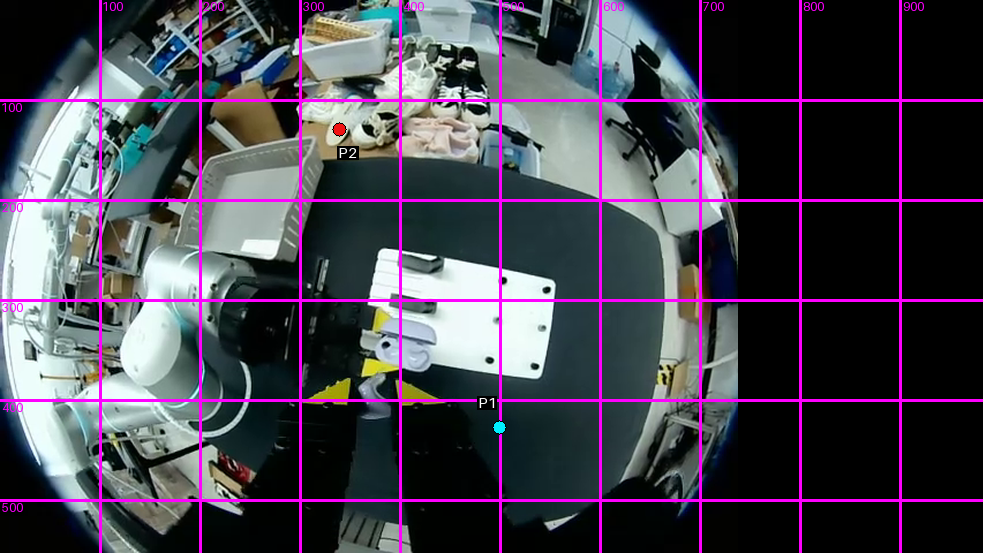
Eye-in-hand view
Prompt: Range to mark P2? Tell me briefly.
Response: Depth: 728mm.

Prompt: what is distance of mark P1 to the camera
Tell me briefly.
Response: The depth is 309mm.

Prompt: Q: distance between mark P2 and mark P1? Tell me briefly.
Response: Approximately 957mm.

